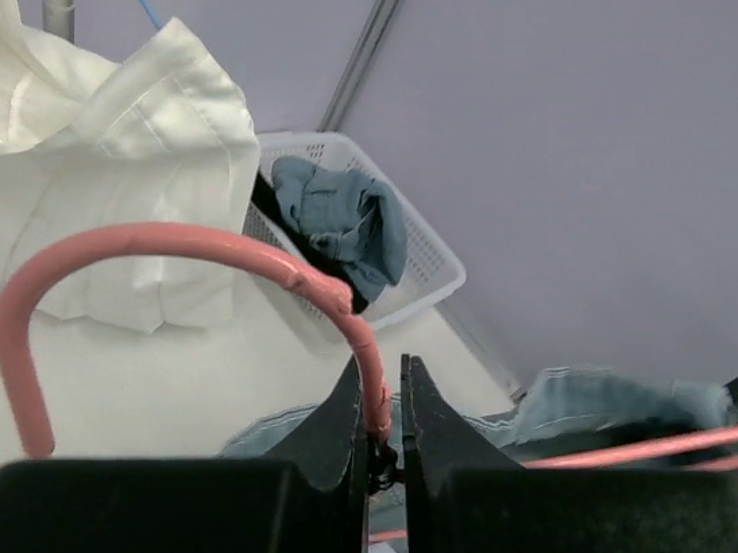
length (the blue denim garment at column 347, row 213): 0.230 m
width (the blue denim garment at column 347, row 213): 0.126 m
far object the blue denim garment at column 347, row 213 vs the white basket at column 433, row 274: The white basket
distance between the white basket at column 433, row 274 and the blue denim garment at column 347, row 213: 0.219 m
